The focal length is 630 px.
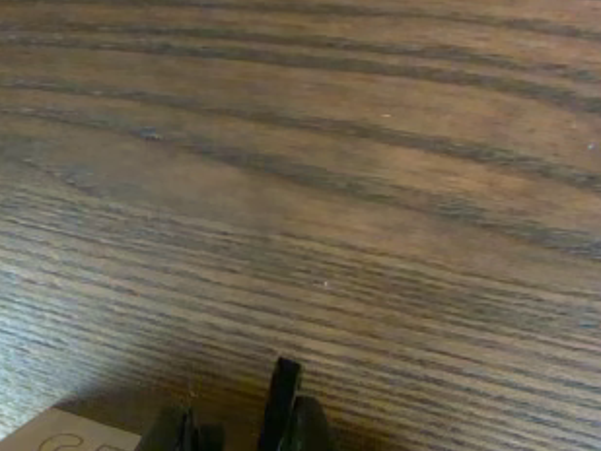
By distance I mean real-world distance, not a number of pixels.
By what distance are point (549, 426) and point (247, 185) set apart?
0.06 m

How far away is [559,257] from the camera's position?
108mm

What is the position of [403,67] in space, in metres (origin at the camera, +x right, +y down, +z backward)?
(0.017, -0.026, -0.108)

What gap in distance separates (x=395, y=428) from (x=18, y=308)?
78mm

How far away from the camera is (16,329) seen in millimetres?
126

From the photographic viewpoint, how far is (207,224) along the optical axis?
0.383ft

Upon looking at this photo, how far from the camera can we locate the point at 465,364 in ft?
0.37

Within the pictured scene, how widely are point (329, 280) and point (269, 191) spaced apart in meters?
0.02

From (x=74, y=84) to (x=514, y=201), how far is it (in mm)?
82

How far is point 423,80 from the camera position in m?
0.11

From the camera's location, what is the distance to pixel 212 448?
0.09 meters

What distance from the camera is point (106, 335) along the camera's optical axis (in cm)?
12.3

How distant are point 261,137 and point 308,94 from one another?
11mm

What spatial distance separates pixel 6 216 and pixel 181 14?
55 millimetres

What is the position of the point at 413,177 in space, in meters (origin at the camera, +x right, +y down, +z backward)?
(0.018, -0.008, -0.110)

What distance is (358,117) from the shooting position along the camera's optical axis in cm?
11.0

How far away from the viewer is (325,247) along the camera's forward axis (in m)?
0.11

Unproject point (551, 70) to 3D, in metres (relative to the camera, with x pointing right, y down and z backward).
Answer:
(0.038, -0.024, -0.105)
